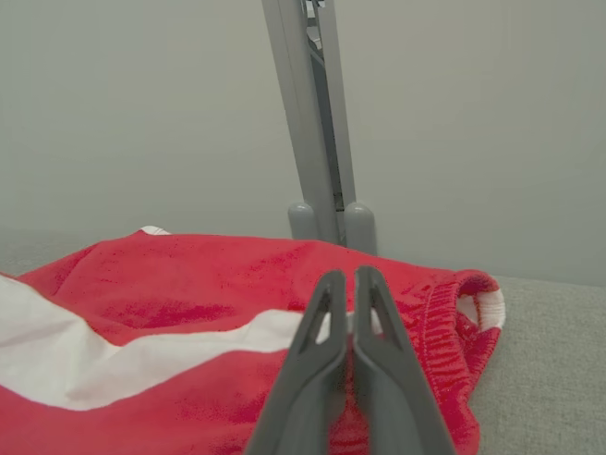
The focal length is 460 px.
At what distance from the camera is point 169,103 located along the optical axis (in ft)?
1.904

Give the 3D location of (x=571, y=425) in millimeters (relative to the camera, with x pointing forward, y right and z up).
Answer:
(164, 104, -77)

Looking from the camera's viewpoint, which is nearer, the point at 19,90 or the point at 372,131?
the point at 372,131

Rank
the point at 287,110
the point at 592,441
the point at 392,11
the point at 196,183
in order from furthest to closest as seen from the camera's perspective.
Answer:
the point at 196,183 → the point at 287,110 → the point at 392,11 → the point at 592,441

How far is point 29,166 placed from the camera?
2.557 feet

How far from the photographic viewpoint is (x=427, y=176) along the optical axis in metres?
0.499

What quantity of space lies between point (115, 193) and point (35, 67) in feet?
0.645

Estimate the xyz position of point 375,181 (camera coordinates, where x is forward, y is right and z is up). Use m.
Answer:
(0.534, 0.086, 0.054)

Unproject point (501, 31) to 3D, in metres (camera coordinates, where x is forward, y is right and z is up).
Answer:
(0.386, 0.172, 0.170)

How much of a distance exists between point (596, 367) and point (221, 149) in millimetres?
490

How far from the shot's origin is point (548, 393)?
0.586 feet

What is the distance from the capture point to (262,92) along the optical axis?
516mm

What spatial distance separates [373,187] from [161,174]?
1.008 ft

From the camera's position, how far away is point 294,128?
1.733 feet

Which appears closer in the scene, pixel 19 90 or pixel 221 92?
pixel 221 92

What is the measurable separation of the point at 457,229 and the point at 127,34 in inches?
17.44

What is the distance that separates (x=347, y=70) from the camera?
1.545ft

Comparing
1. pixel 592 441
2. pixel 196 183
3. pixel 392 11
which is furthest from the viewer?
pixel 196 183

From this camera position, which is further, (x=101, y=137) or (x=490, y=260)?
(x=101, y=137)

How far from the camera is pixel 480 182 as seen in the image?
474 millimetres

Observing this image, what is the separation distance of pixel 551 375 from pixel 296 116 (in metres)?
0.399

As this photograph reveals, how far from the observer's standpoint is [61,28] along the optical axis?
0.581 meters

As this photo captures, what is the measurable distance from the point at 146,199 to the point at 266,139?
0.251m
